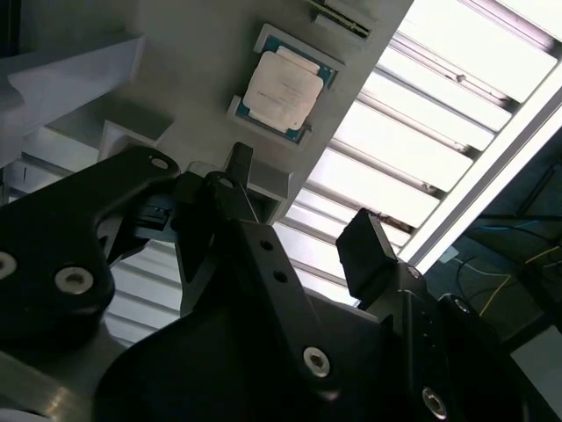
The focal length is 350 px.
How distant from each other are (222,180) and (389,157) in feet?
0.616

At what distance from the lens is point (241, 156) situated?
14.0 cm

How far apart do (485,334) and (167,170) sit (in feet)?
0.342

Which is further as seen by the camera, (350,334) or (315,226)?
(315,226)

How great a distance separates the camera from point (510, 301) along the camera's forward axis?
4.825ft

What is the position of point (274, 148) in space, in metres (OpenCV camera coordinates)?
(-0.004, -0.045, 0.259)

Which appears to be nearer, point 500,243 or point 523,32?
point 523,32

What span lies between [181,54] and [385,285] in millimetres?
196

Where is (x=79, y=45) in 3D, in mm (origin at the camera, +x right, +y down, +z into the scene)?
(-99, -81, 169)

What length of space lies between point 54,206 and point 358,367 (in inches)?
2.87

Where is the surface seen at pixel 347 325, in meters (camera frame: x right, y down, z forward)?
(0.017, 0.028, 0.085)

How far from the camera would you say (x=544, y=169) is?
1.134 meters

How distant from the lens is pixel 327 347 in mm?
66

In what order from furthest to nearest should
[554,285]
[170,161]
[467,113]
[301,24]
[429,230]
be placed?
[554,285]
[429,230]
[467,113]
[301,24]
[170,161]

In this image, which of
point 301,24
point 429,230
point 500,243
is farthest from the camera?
point 500,243

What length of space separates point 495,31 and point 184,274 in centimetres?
24.2

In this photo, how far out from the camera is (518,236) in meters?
1.255

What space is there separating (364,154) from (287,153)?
0.196ft

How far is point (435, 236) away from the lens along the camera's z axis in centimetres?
30.2

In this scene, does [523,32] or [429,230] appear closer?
[523,32]

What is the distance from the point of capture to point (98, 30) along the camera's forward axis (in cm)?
22.1

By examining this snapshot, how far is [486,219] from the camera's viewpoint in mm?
1162

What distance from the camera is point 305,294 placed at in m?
0.077
